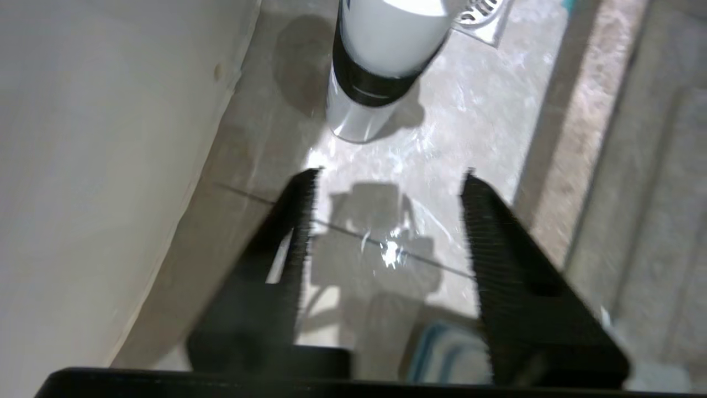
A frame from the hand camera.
The camera is separated from point (346, 222) by 14.8 inches.
From the viewpoint of this photo, point (93, 351) is 11.7 inches away.
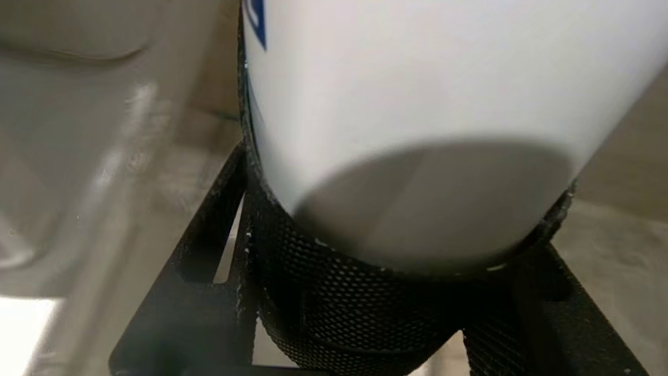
The camera is separated from point (530, 368) by 2.7 inches.
From the viewpoint of this photo, point (319, 257) is 2.8 inches away.
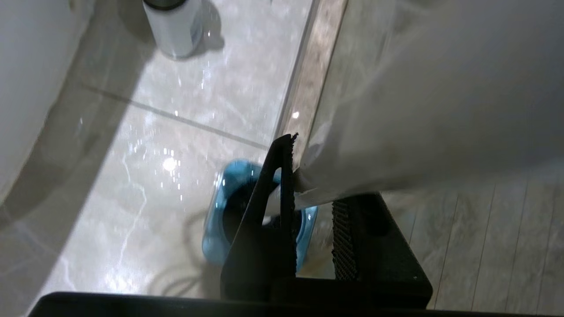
The camera is separated from point (194, 134) by 17.5 inches.
From the viewpoint of this photo, point (76, 281) is 15.1 inches away.
